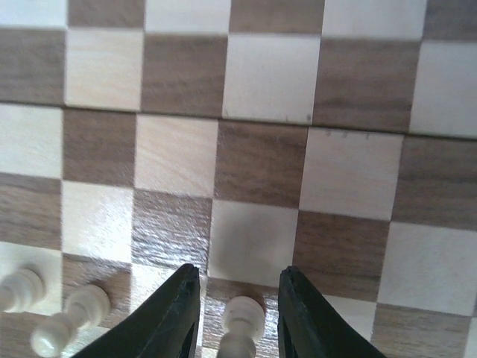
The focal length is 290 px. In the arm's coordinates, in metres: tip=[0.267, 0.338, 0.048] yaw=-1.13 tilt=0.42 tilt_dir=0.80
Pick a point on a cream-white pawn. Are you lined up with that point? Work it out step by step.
Cream-white pawn: pixel (243, 321)
Where the gripper would land: (247, 264)
Error right in the picture ~ 0.000 m
Error up in the picture ~ -0.017 m
Picture right, in the arm's axes = (cos(yaw), sin(yaw)) = (cos(-1.13), sin(-1.13)) = (0.427, -0.904)
Picture up, in the arm's axes = (-sin(yaw), cos(yaw)) = (0.904, 0.427)
Move = error right * picture right + error up * picture up = 0.000 * (0.427, -0.904) + (-0.017) * (0.904, 0.427) = (-0.015, -0.007) m
New position = tip + move = (0.267, 0.338) + (-0.015, -0.007) = (0.252, 0.331) m
Length of the move = sqrt((-0.015)**2 + (-0.007)**2) = 0.017 m
Lined up (within 0.02 m)? 0.017 < 0.02, so yes
